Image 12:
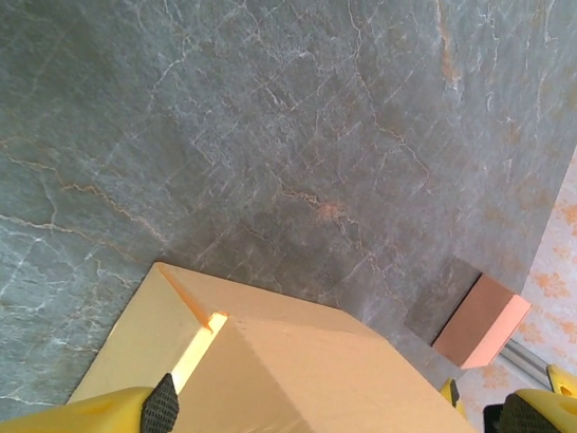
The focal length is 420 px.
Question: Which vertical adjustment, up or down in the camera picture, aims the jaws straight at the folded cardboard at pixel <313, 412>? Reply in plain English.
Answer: Nudge it down.

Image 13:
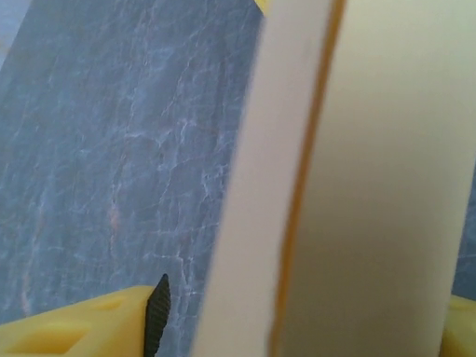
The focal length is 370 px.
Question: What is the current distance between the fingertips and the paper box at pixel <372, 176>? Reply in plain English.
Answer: roughly 5.4 cm

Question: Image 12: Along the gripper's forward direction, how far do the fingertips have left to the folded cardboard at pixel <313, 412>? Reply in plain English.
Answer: Roughly 1.9 cm.

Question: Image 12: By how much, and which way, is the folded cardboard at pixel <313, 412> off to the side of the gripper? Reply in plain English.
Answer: About 0.6 cm to the left.

